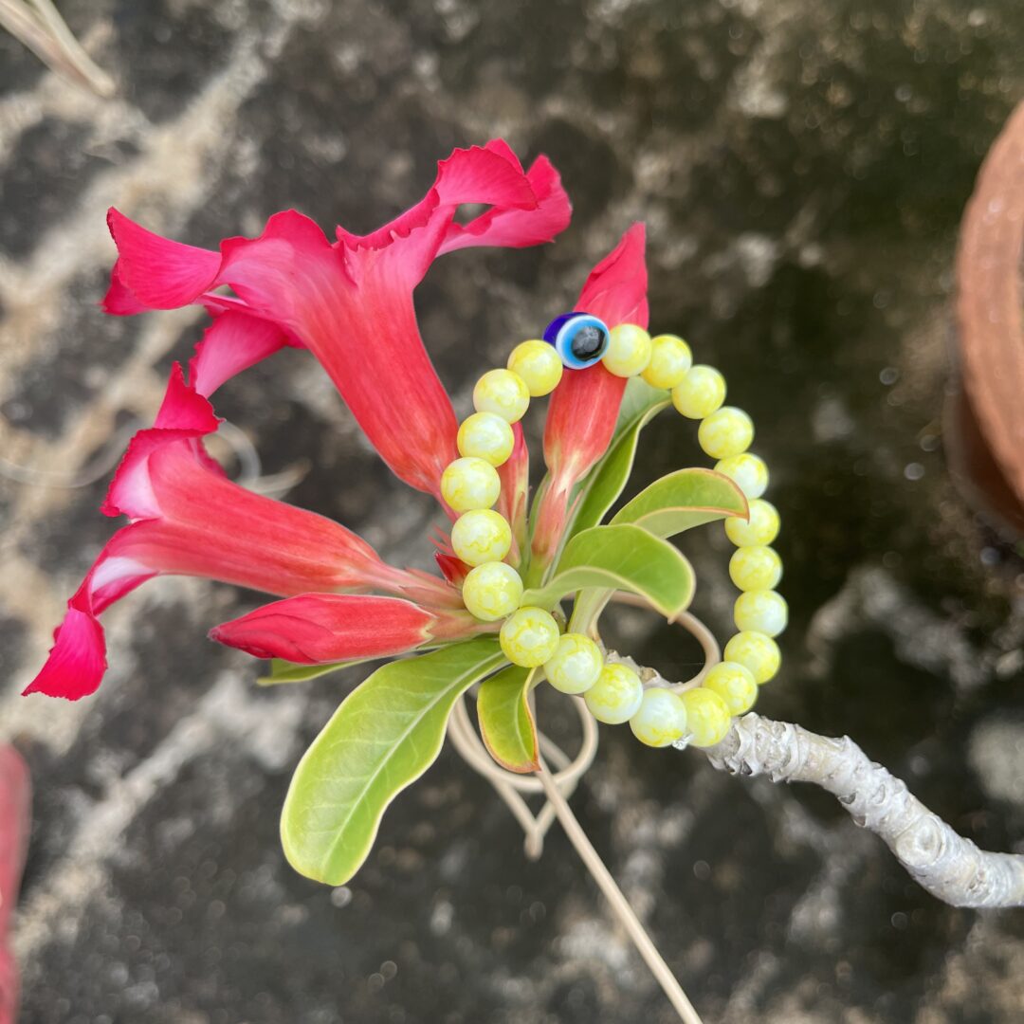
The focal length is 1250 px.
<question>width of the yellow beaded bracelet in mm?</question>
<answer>62</answer>
